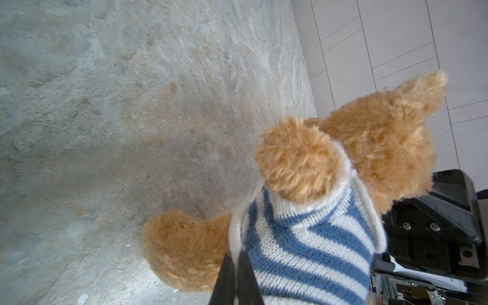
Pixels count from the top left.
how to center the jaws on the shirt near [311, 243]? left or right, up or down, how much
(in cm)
Just 4.3 cm right and 0.7 cm up.
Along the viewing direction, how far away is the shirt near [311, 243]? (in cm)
Looks like 9.5 cm.
